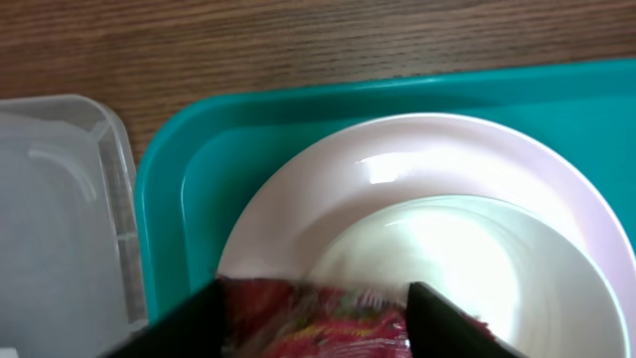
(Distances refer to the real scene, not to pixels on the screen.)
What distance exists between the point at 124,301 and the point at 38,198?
0.07 m

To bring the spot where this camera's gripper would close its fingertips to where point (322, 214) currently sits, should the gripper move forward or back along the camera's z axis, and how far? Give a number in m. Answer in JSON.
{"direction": "forward", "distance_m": 0.045}

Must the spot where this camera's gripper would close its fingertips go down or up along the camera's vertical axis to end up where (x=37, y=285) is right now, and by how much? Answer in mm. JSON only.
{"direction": "down", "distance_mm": 22}

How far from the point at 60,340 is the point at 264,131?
15.5 centimetres

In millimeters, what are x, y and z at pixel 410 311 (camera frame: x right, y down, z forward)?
(26, 37, 90)

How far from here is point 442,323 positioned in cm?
6.9

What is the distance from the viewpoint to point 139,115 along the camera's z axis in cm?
16.2

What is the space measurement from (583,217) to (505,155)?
4.1 centimetres

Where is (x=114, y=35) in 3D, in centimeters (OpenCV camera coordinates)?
(-10.2, -7.3, 16.0)

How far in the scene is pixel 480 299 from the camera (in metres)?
0.15

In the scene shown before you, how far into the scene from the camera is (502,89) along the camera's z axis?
14.3 centimetres

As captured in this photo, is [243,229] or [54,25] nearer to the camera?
[243,229]

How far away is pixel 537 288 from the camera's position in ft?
0.46

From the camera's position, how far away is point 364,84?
0.14m

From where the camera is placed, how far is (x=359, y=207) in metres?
0.14

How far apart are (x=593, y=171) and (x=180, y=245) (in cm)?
20.4

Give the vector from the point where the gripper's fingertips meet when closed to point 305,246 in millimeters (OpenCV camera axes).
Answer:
(-5, -4, 48)

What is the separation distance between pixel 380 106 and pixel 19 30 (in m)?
0.18

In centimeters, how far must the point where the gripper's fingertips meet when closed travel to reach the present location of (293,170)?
5.7

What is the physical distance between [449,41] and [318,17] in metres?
0.06

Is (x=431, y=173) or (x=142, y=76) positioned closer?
(x=431, y=173)

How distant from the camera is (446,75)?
0.14 metres

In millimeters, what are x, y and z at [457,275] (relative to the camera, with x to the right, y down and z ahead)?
(66, 46, 153)

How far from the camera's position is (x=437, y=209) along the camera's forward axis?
14.6cm
